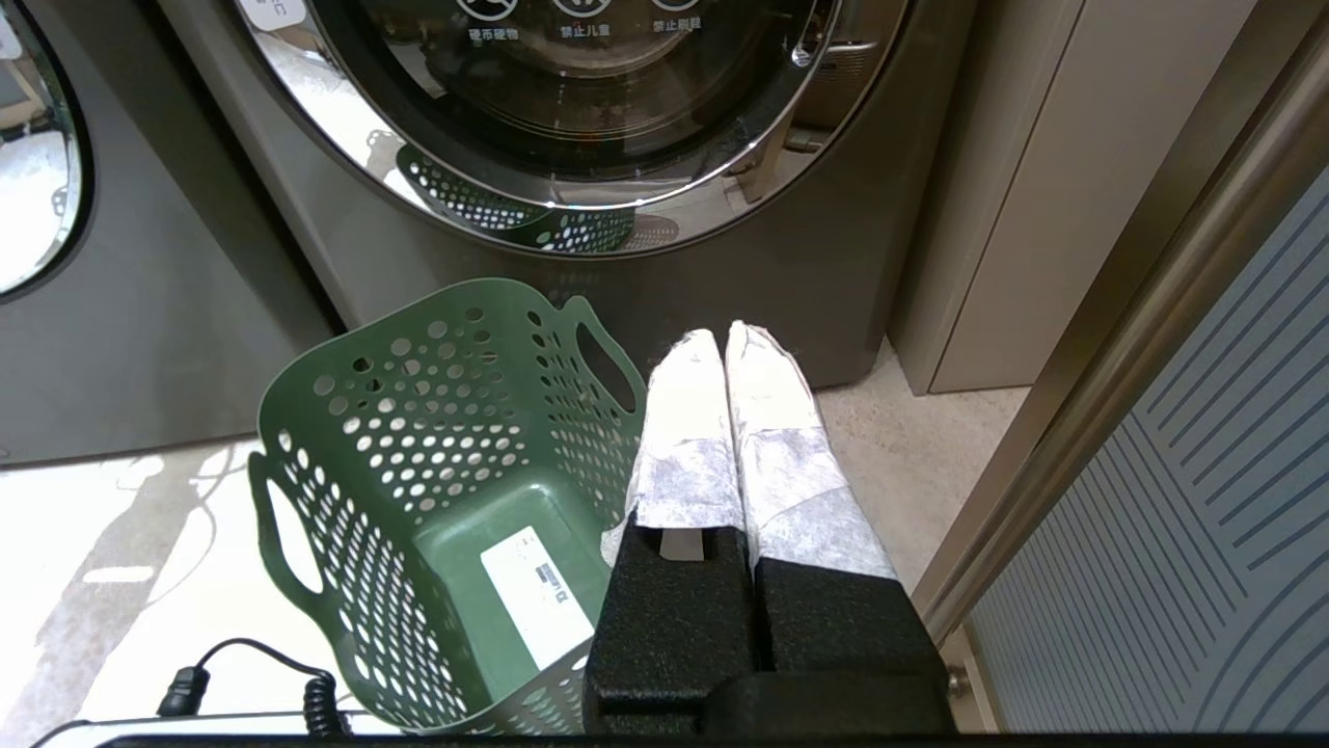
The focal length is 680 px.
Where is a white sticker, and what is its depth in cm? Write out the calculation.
Location: (535, 591)
Edges: (508, 613), (564, 580)
Apparent size = √((564 − 508)² + (613 − 580)²) = 65 px
True size ≈ 6.8 cm
Distance from the camera = focal length × true size / apparent size = 680 × 6.8 / 65 = 71.1 cm
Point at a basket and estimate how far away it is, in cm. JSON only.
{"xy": [435, 466], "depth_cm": 75.5}
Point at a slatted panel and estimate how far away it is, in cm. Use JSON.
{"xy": [1195, 466], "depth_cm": 31.8}
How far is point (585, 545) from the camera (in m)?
0.775
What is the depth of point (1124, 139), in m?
0.602
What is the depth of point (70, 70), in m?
0.543
